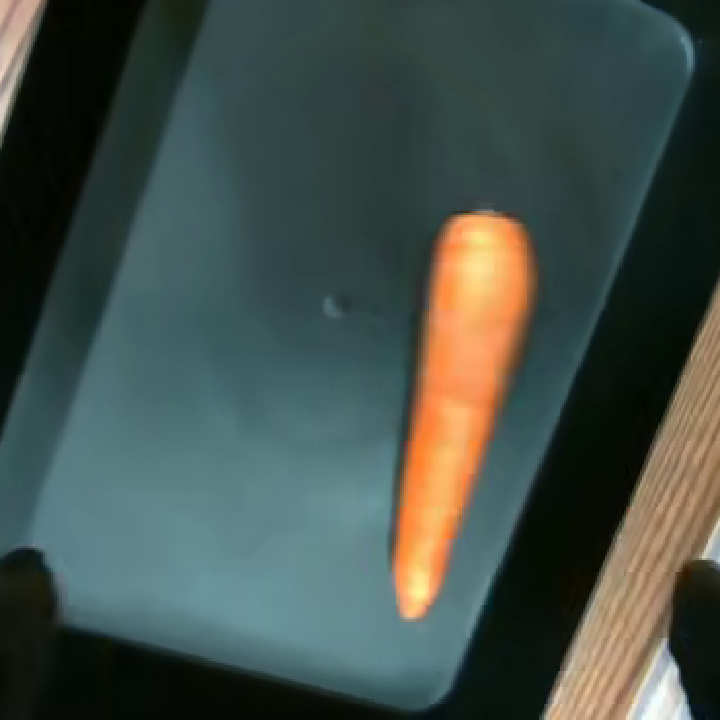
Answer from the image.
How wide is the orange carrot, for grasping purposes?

Around 3 cm

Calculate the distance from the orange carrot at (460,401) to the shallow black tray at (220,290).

Around 8 cm

